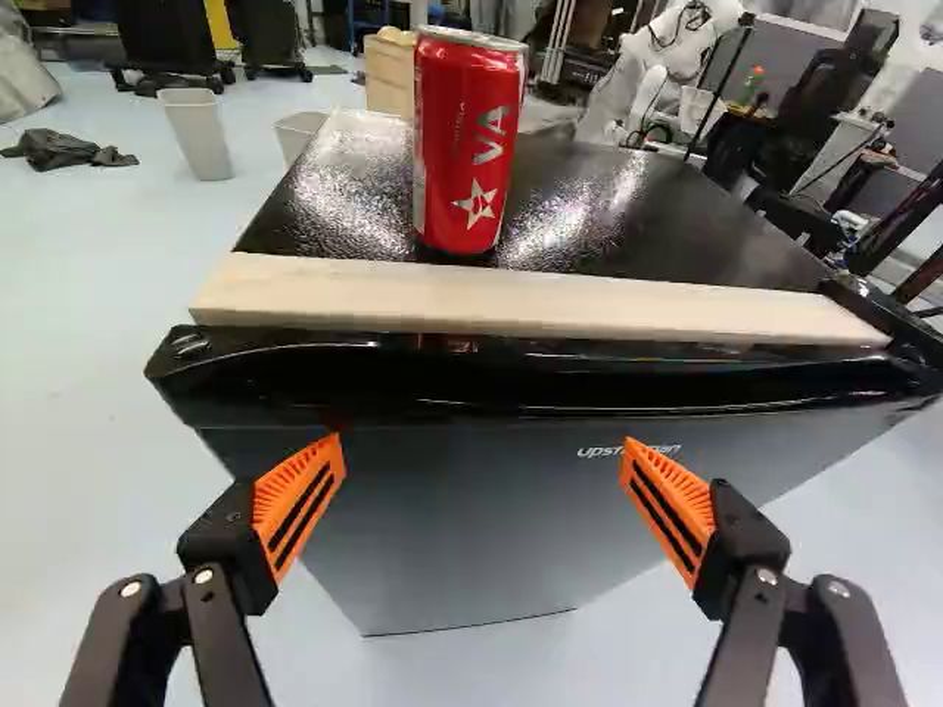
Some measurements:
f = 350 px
narrower than 0.13 m, the red drink can?
Yes.

Tell me how far into the scene the pale wooden strip sits, measured from the camera. Use metres.
0.208 m.

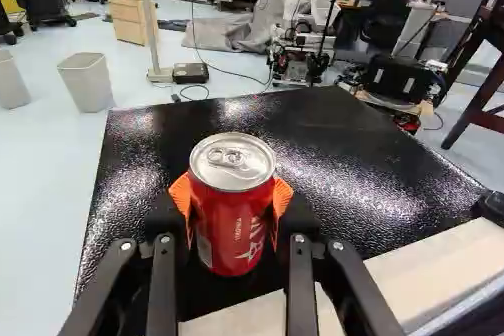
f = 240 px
narrower than 0.07 m, the red can?
Yes.

Tell me how far into the scene the red can sits, measured from the camera. Use metres.
0.166 m.

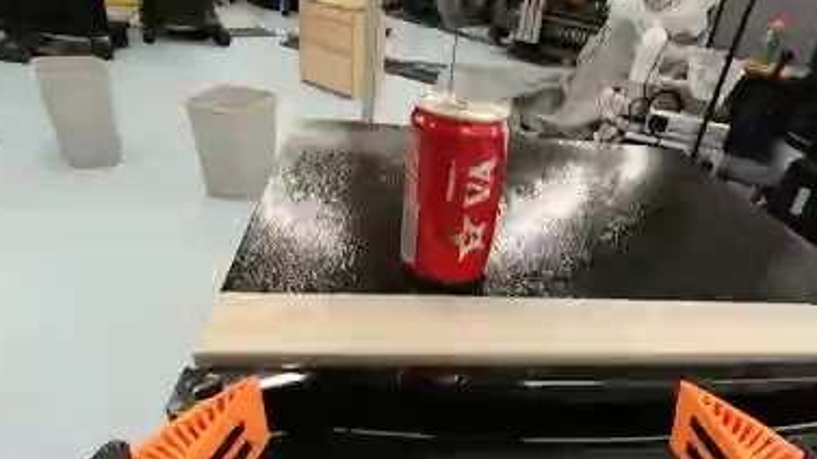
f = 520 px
Tell me how far into the scene the red can sits, measured from the camera. Use metres.
0.302 m.

